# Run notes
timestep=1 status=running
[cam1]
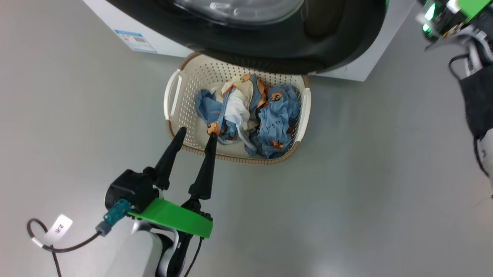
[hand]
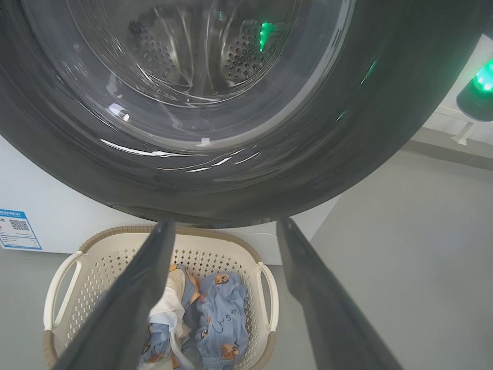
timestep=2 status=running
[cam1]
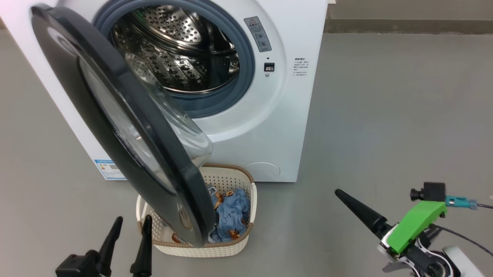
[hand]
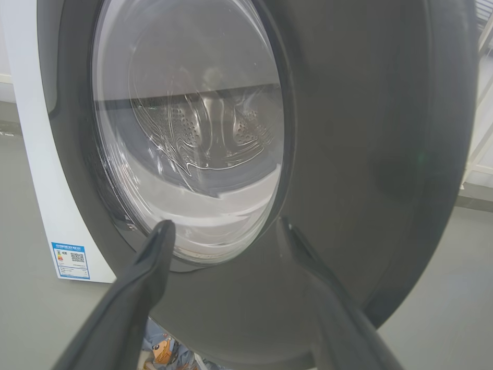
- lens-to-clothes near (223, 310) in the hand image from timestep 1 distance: 368 mm
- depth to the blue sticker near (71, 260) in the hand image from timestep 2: 524 mm
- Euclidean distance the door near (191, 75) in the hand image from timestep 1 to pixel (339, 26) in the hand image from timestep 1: 176 mm
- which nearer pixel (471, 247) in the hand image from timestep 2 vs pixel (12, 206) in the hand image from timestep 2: pixel (12, 206) in the hand image from timestep 2
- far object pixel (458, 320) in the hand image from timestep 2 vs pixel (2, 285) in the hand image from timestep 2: pixel (458, 320) in the hand image from timestep 2
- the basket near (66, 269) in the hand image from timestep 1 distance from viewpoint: 332 mm
